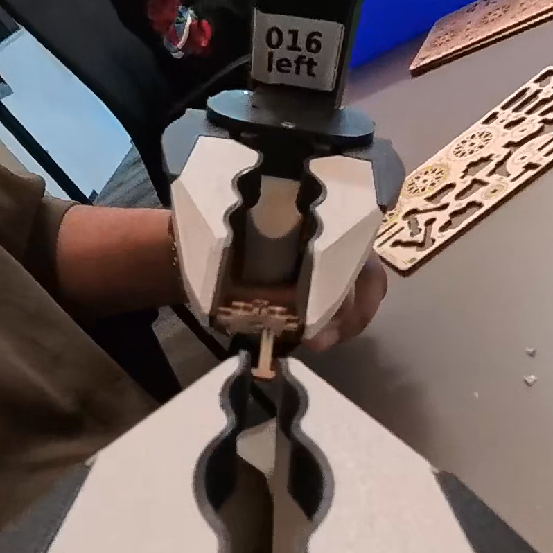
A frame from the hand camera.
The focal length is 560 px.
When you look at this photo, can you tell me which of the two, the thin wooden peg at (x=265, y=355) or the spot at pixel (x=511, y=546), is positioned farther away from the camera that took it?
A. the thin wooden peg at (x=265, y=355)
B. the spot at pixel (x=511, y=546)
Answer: A.
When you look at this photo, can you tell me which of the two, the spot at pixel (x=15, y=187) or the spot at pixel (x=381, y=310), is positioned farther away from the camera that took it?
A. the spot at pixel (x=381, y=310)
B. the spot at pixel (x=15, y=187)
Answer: B.
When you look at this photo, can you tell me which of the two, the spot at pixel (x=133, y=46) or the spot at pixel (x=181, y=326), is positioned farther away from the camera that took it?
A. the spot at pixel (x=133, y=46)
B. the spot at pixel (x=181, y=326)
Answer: B.
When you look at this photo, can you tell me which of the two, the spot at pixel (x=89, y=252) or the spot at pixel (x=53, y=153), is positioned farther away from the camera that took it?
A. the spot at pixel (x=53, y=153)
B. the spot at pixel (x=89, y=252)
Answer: A.
